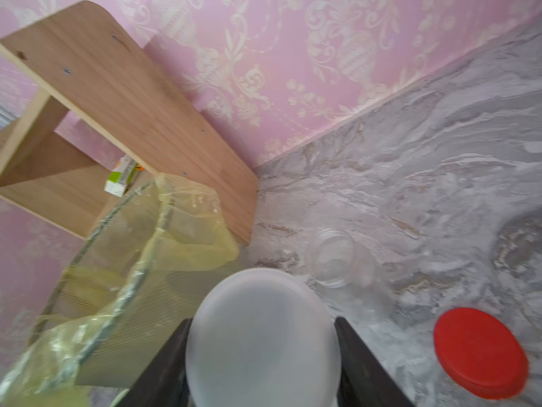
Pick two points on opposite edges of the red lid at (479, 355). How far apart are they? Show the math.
Real size ~ 7.0 cm
Edges: (460, 385), (502, 322)
Size in pixels = sqrt((502 - 460)**2 + (385 - 322)**2) = 76 px
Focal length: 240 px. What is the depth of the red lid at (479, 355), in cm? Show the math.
Distance from the camera = focal length * real size / size in pixels = 240 * 7.0 / 76 = 22.1 cm
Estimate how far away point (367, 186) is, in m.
0.446
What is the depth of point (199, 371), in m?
0.084
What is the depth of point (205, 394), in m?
0.078
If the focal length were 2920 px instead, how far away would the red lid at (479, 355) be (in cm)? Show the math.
Distance from the camera = focal length * real size / size in pixels = 2920 * 7.0 / 76 = 268.9 cm
